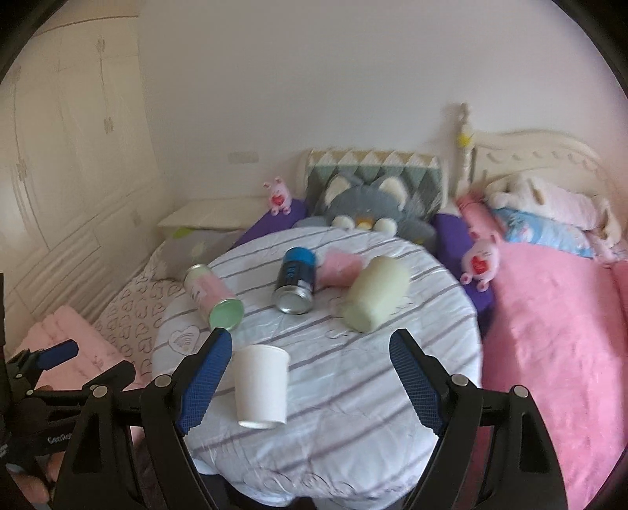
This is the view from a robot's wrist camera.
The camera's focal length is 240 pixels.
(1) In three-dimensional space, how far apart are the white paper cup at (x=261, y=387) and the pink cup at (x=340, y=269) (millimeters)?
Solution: 228 millimeters
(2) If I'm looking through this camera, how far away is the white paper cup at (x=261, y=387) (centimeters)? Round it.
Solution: 23 centimeters
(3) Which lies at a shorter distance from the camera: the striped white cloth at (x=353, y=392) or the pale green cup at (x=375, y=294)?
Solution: The striped white cloth
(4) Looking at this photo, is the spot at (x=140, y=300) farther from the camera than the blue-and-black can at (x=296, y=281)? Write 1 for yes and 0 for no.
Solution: 1
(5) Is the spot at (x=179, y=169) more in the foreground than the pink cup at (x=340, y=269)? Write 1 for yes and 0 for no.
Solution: 0
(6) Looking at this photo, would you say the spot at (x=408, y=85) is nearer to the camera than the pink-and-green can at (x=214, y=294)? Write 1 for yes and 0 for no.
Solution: 0
